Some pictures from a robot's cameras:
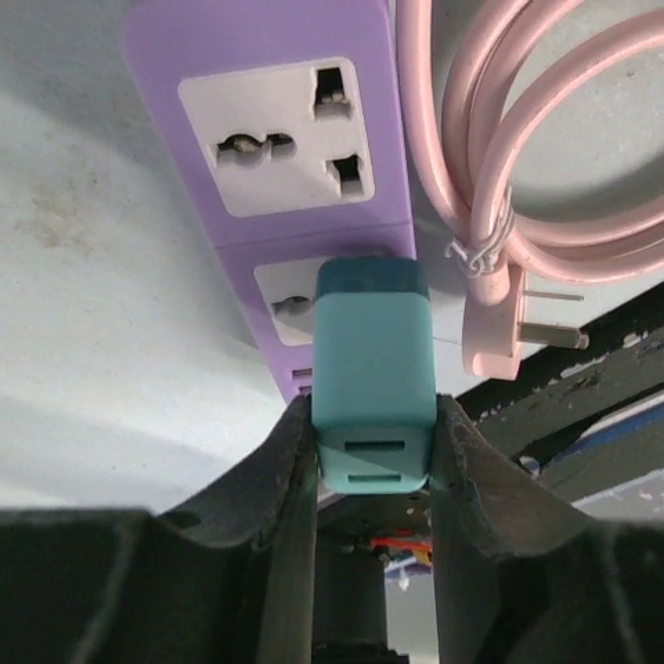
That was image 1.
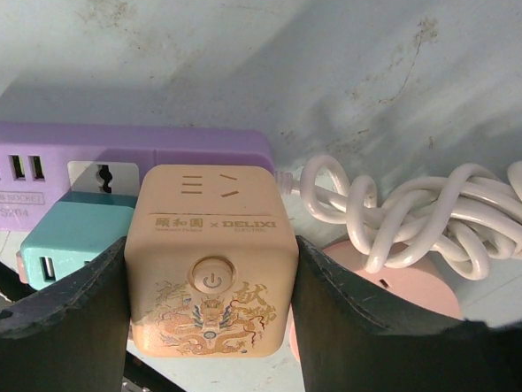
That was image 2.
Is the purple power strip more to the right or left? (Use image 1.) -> left
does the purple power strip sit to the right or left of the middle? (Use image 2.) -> left
